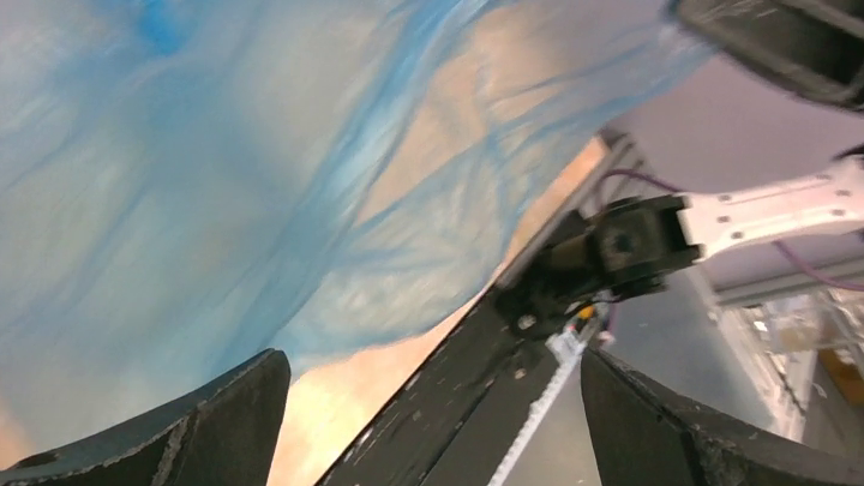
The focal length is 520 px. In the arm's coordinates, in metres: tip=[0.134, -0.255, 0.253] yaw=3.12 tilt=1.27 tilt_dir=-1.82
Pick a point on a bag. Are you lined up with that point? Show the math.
Bag: at (246, 173)
Spot straight below the gripper: (214, 416)
Error right in the picture ≈ -0.002 m
Error up in the picture ≈ 0.176 m
Picture right, in the arm's axes = (cos(yaw), sin(yaw)) = (cos(3.12), sin(3.12)) = (-1.000, 0.022)
Picture up, in the arm's axes = (-sin(yaw), cos(yaw)) = (-0.022, -1.000)
Move = error right * picture right + error up * picture up = -0.002 * (-1.000, 0.022) + 0.176 * (-0.022, -1.000) = (-0.002, -0.176) m
New position = tip + move = (0.134, -0.255) + (-0.002, -0.176) = (0.132, -0.431) m
Length of the move = sqrt((-0.002)^2 + (-0.176)^2) = 0.176 m
Lined up (within 0.02 m)? 0.176 >= 0.02, so no
